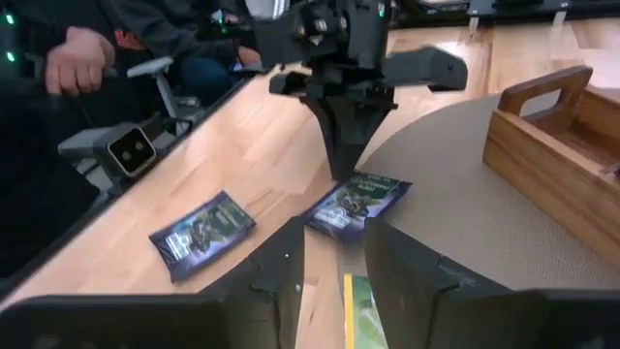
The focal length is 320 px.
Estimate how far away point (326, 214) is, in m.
0.240
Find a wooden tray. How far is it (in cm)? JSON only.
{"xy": [552, 148], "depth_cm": 18.8}
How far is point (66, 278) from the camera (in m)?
0.260
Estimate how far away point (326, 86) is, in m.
0.245
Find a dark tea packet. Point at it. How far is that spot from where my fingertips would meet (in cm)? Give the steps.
Where the fingertips would meet: at (337, 230), depth ~ 10.9 cm
Dark tea packet: at (214, 228), depth ~ 26.4 cm
Forward = object depth - fingertip depth = 26.4 - 10.9 = 15.5 cm
Right of the fingertips ~ -8.8 cm
Down from the fingertips ~ 2.5 cm
Distance = sqrt(forward**2 + right**2 + down**2) = sqrt(15.5**2 + (-8.8)**2 + 2.5**2) = 18.0 cm
